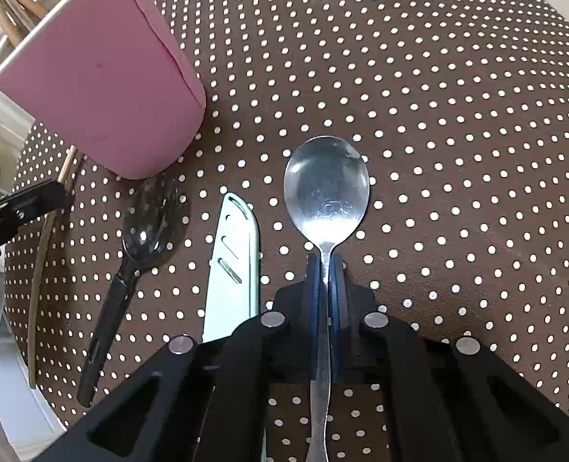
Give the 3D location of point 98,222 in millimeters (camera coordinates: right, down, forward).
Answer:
(-130, -1, 175)

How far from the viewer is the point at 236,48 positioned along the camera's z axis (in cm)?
16.9

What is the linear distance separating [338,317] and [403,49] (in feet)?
0.513

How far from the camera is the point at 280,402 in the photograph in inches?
4.95

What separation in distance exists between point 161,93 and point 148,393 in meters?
0.137

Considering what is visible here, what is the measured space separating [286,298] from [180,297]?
7.9 centimetres

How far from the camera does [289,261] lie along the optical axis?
138 millimetres

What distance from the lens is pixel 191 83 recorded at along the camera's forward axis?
149 millimetres

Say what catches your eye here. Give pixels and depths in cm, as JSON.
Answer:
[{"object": "spoon", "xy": [326, 185], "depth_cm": 13.4}]

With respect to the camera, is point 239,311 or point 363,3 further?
point 363,3

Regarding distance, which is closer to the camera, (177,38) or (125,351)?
(125,351)

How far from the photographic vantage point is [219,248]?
5.73 inches

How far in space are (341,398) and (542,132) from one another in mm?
182

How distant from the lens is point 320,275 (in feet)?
0.379

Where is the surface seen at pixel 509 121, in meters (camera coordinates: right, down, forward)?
(0.125, -0.058, 0.120)

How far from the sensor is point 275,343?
0.077m

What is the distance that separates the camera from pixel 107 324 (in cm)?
15.6

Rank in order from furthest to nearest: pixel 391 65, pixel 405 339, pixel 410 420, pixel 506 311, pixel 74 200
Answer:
pixel 74 200 → pixel 391 65 → pixel 506 311 → pixel 405 339 → pixel 410 420
